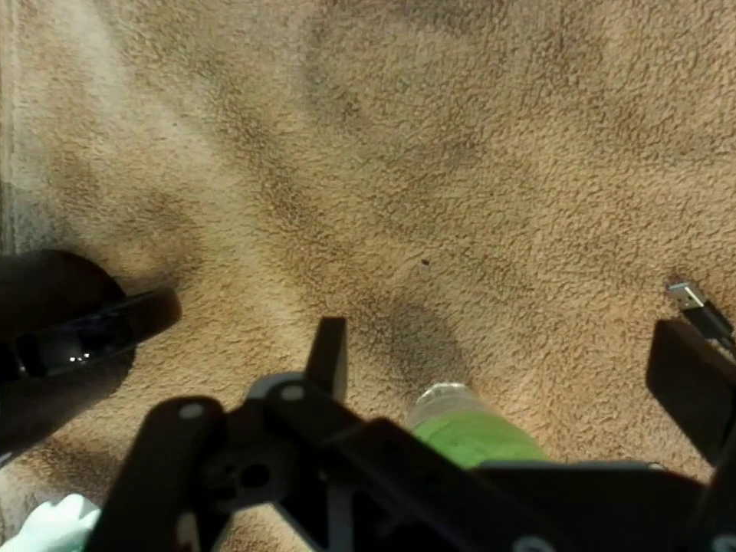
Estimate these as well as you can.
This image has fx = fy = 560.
pixel [128, 172] depth value ... 27.0 cm
pixel [138, 329] camera range ... 21.6 cm
camera-to-pixel [482, 81] distance ... 24.9 cm
pixel [290, 345] distance from viewpoint ... 27.4 cm
Euclidean distance pixel [582, 274] to pixel [458, 77] ... 10.6 cm
